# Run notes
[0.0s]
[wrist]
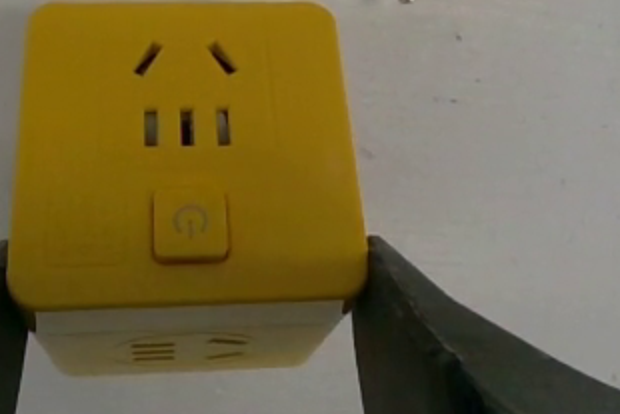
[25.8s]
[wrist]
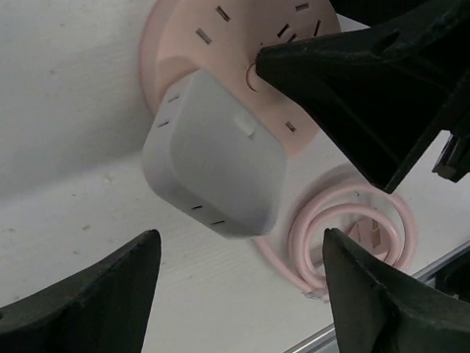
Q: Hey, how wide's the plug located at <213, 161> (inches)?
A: 2.7
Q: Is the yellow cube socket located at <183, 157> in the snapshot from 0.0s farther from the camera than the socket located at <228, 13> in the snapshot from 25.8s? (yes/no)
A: no
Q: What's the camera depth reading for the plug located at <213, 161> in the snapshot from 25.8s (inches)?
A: 5.8
